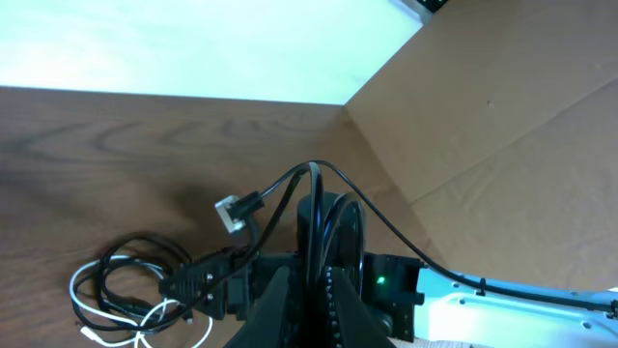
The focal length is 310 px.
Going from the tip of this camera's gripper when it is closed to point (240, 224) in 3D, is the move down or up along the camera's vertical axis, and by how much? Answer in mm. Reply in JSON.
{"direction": "down", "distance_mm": 22}

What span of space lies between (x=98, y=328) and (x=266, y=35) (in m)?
0.541

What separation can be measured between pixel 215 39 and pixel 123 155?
255 millimetres

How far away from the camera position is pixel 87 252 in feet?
1.274

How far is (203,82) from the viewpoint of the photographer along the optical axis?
0.634 meters

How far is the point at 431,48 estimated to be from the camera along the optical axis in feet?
2.985

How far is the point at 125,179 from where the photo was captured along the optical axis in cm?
47.1

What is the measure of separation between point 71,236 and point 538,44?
3.295ft

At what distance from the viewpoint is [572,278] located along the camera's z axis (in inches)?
30.33

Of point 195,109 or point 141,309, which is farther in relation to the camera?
point 195,109

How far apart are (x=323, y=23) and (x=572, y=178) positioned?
2.266 feet

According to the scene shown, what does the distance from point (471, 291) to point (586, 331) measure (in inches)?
3.38

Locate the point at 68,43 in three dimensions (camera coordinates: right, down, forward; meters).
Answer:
(-0.334, -0.179, 0.425)

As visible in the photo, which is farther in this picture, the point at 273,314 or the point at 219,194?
the point at 219,194

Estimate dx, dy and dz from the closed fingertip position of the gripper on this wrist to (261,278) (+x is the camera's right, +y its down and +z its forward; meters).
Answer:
(-0.054, 0.080, 0.248)

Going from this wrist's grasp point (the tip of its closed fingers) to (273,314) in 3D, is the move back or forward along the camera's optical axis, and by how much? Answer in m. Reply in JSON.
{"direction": "back", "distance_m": 0.030}

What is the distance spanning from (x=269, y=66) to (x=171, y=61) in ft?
0.731

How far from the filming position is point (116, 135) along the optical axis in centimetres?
50.0

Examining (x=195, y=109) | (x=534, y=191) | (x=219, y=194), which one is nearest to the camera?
(x=219, y=194)

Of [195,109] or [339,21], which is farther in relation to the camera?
[339,21]

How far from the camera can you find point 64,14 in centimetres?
39.3

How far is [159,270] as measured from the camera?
0.431 metres

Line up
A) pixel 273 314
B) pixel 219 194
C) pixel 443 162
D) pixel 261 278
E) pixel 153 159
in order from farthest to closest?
pixel 443 162
pixel 219 194
pixel 153 159
pixel 261 278
pixel 273 314

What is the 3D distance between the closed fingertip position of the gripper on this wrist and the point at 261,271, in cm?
26.7

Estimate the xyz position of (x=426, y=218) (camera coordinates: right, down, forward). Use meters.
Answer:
(0.360, 0.138, 0.984)

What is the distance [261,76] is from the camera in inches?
28.35

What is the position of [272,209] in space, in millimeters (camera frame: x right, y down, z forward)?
(-78, 69, 630)
